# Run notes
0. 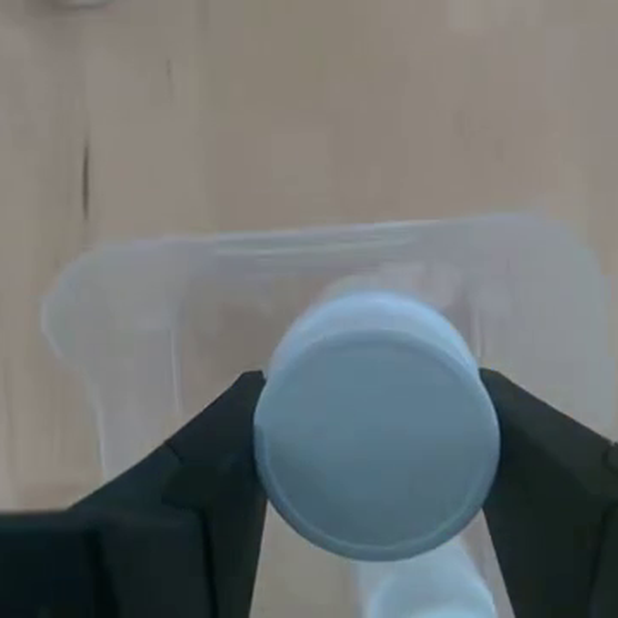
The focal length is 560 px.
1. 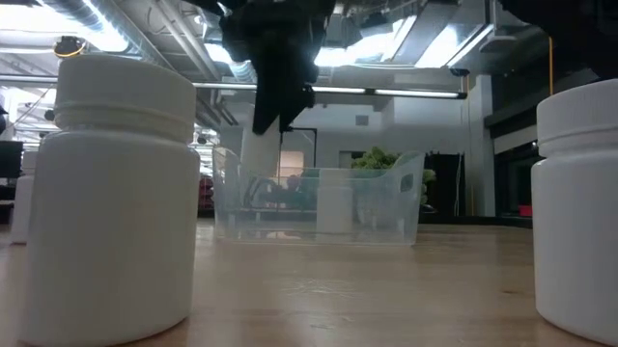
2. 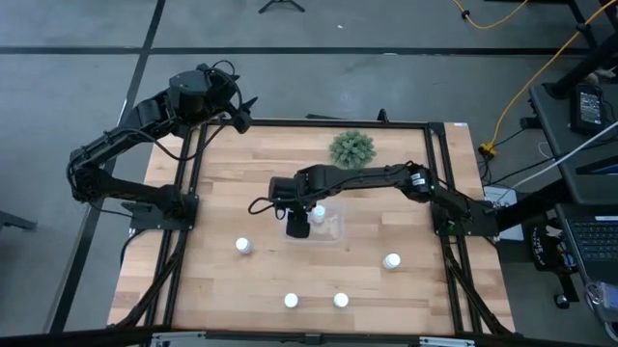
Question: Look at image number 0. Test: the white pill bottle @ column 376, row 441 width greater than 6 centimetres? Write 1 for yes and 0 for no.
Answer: 0

